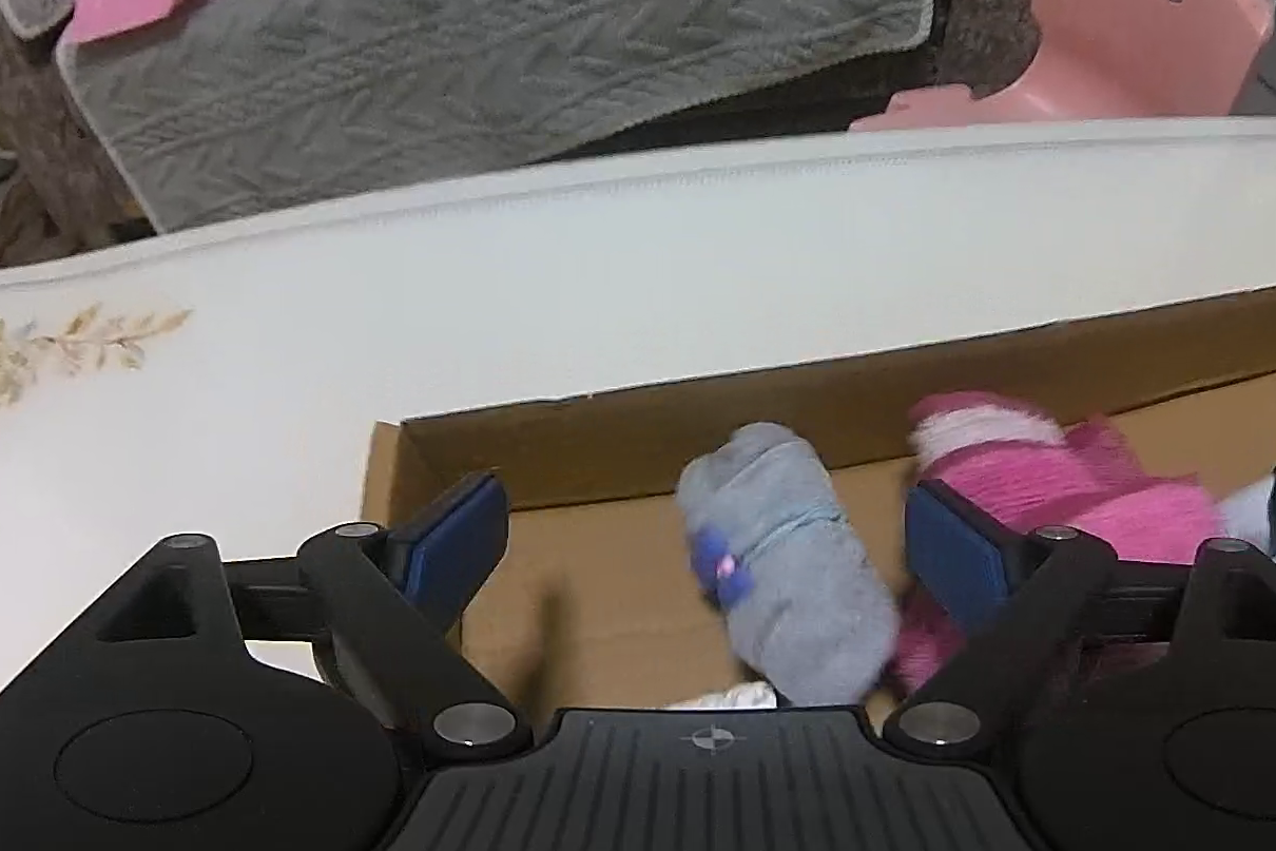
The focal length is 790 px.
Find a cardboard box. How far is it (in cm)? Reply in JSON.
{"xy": [594, 614], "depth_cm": 19.3}
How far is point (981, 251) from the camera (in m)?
0.286
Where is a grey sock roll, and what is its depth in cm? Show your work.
Pixel: (793, 580)
Edges: (720, 606), (855, 536)
Apparent size = √((855 - 720)² + (606 - 536)²) = 152 px
Physical size ≈ 3.3 cm
Distance from the camera = focal length · physical size / apparent size = 790 · 3.3 / 152 = 17.2 cm
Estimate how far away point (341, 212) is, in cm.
31.7
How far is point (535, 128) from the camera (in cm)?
96.0
